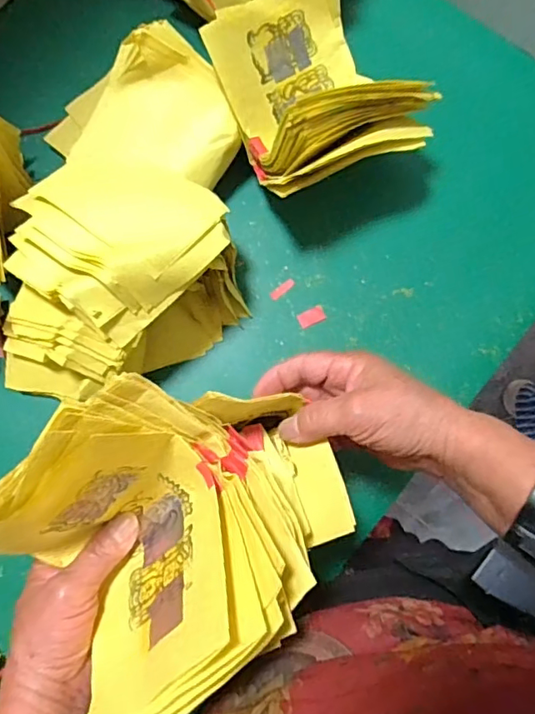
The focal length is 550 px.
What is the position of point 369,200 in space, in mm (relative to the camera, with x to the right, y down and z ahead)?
(96, -148, 516)

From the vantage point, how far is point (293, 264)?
1.660 feet

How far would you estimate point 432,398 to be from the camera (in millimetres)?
343

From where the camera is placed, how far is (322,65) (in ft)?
1.620

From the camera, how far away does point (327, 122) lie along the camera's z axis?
41.0cm

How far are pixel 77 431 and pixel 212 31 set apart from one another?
332 millimetres

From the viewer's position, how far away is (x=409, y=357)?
0.491 meters

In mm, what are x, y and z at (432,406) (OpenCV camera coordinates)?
(103, 31, 342)

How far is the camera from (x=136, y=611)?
337 mm

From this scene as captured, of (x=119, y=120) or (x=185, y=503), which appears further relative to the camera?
(x=119, y=120)

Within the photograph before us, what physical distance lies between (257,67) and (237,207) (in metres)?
0.118

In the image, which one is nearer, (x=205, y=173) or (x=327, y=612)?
(x=327, y=612)

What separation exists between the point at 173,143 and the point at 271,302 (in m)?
0.159

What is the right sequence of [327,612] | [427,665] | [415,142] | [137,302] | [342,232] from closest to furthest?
[427,665] < [327,612] < [137,302] < [415,142] < [342,232]

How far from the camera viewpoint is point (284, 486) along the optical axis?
1.248ft

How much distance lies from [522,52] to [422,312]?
11.10 inches

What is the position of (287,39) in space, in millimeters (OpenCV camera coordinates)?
(18, -274, 470)

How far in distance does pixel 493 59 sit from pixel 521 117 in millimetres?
62

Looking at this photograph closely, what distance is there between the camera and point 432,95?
0.433 metres

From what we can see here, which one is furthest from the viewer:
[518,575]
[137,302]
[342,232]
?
[342,232]

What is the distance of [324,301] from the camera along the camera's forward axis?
0.499m

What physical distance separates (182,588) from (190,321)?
9.14 inches

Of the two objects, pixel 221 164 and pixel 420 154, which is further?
pixel 420 154
